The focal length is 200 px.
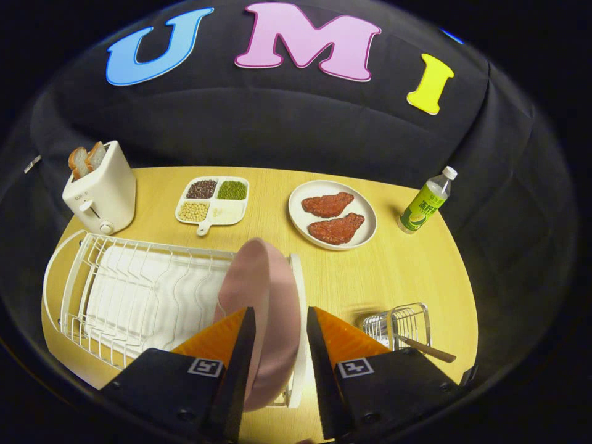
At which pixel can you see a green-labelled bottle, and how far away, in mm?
[427,200], 372 mm

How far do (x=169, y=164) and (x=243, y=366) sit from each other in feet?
2.150

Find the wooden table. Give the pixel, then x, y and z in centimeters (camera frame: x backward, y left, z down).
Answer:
[380,271], at (-36.7, -17.0, 11.1)

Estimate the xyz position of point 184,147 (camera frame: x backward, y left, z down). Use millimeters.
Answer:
(-486, 321, -255)

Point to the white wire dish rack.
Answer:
[132,295]

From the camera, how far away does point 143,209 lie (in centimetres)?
37.5

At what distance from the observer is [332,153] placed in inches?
22.57

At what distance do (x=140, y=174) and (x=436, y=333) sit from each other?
889 mm

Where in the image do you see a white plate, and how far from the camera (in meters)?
[296, 203], 0.442 meters

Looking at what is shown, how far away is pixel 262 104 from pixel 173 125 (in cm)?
25.2

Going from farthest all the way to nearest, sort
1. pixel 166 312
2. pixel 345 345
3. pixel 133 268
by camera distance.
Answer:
pixel 133 268
pixel 166 312
pixel 345 345

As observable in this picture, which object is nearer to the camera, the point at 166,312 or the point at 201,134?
the point at 166,312

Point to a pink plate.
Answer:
(257, 278)

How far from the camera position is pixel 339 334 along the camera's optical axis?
97mm

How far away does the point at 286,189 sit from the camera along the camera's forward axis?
482 millimetres

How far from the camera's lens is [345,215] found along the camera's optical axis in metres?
0.448

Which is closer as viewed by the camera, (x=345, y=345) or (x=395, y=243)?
(x=345, y=345)

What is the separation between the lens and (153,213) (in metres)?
0.374

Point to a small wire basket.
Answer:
(401, 324)

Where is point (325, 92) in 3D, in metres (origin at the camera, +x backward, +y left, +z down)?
(-0.408, -0.080, -0.379)

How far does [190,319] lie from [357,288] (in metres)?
0.289

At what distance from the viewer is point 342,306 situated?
1.010 feet

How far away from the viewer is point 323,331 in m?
0.102
